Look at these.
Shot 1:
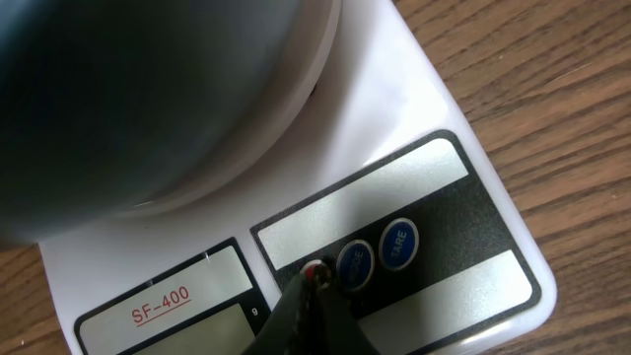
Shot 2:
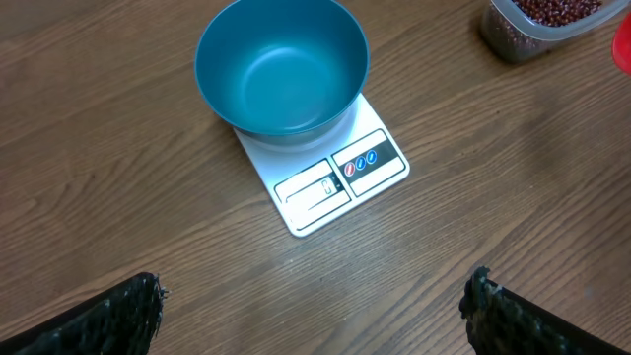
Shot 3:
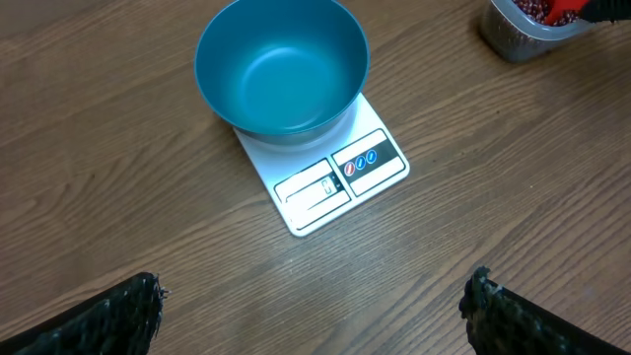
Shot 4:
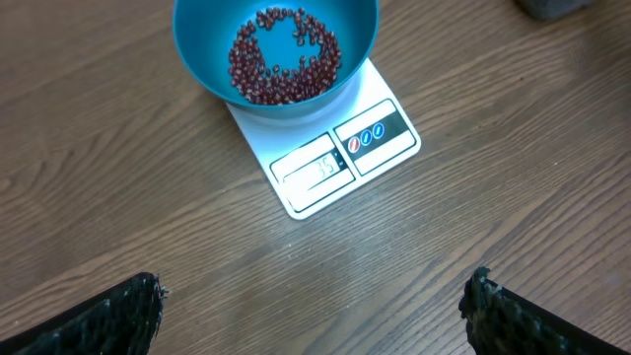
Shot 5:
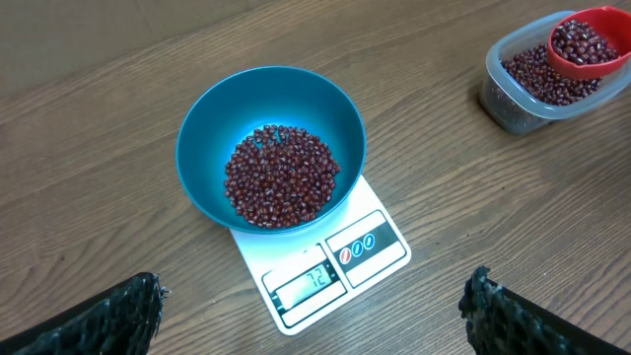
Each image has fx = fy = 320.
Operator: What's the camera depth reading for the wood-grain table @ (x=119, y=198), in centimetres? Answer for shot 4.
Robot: 33.2 cm, roughly.
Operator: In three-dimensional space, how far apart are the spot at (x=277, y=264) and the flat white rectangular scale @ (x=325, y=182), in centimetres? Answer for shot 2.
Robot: They're about 10.2 cm apart.
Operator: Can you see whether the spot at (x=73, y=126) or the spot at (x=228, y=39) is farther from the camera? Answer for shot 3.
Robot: The spot at (x=73, y=126) is deeper.
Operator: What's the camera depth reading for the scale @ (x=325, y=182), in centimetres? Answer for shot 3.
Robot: It's about 35.0 cm away.
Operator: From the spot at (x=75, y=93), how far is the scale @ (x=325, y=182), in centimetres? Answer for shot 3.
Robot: Roughly 35.0 cm.
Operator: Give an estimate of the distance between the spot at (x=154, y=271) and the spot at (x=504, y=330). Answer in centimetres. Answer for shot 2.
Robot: Somewhere around 34.8 cm.
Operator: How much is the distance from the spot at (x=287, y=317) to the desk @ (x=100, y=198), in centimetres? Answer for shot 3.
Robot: Just about 25.3 cm.
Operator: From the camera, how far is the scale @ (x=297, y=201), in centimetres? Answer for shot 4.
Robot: Somewhere near 31.1 cm.
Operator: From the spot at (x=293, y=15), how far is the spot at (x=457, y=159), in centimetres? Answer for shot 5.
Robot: approx 32.5 cm
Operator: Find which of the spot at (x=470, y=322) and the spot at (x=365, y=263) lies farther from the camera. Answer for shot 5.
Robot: The spot at (x=365, y=263) is further away.
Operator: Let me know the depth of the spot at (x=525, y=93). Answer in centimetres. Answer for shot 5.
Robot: The camera is 33.8 cm from the spot at (x=525, y=93).
